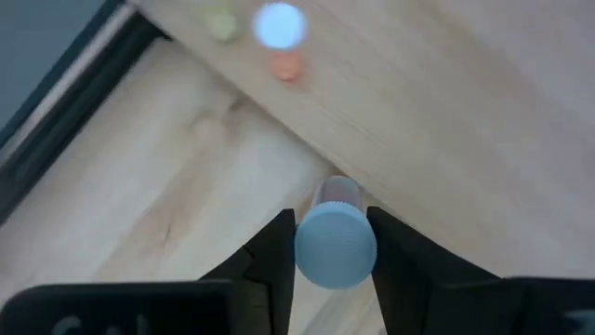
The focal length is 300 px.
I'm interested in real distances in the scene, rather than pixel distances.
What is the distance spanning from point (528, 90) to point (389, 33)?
0.11m

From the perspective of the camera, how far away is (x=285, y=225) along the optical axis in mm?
91

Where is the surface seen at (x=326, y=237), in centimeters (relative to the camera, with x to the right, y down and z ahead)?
(0.8, 2.0, 9.0)

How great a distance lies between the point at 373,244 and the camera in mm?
89

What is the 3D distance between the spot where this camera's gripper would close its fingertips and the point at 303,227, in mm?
21

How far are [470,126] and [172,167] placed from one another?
0.809 feet

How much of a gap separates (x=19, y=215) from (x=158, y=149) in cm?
14.1

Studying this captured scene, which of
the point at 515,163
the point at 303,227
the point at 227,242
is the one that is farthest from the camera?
the point at 227,242

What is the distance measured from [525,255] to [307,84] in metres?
0.20

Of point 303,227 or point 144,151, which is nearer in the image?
point 303,227

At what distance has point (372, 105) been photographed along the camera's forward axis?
222 mm

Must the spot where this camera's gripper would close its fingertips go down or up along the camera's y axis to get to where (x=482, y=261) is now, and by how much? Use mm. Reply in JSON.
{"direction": "down", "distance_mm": 46}

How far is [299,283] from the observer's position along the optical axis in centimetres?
26.1

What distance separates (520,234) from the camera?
0.705 ft

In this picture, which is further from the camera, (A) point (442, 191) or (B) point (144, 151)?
(B) point (144, 151)

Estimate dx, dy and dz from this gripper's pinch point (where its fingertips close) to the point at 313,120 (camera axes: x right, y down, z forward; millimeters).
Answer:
(0, -56, 113)

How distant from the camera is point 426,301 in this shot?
6.2 centimetres

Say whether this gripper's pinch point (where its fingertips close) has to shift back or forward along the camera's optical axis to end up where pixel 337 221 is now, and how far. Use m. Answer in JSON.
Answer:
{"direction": "back", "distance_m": 0.020}

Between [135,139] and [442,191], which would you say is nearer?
[442,191]

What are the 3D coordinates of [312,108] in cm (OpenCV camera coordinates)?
(0.9, -4.6, 22.3)

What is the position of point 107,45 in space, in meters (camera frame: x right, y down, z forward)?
(-0.166, -0.108, 0.257)

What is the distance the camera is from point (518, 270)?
0.21 metres

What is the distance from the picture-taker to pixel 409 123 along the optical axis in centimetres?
22.1

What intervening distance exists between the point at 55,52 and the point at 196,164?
0.16 metres

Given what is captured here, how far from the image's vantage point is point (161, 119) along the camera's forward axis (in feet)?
0.89

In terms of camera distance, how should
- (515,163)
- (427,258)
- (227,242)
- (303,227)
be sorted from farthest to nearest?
(227,242) > (515,163) > (303,227) > (427,258)

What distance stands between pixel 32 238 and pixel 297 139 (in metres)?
0.26
